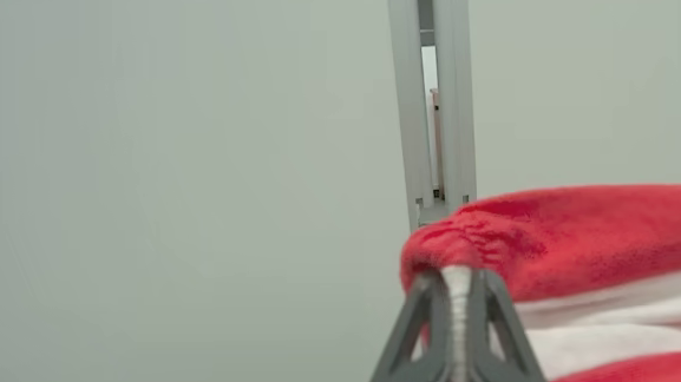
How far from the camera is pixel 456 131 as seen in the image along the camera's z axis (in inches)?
25.18

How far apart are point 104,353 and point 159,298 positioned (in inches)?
3.32

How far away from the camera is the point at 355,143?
0.636m

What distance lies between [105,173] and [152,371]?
0.220 metres

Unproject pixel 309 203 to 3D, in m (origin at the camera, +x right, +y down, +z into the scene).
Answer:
(-0.030, 0.013, 0.643)

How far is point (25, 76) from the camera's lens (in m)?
0.590

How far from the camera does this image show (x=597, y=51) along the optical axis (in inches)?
25.02

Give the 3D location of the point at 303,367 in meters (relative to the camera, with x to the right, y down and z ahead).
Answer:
(-0.042, 0.207, 0.677)

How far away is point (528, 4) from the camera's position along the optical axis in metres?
0.618

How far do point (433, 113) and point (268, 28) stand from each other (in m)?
0.189

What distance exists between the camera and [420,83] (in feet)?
2.071

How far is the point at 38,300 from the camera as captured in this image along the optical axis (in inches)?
24.75

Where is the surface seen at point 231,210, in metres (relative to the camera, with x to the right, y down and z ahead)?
(-0.110, 0.021, 0.635)

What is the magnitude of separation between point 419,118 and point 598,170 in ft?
0.753

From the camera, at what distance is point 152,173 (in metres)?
0.620

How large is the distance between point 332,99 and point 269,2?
10.8 centimetres

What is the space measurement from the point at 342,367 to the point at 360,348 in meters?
0.032

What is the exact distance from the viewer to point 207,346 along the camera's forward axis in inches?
25.95
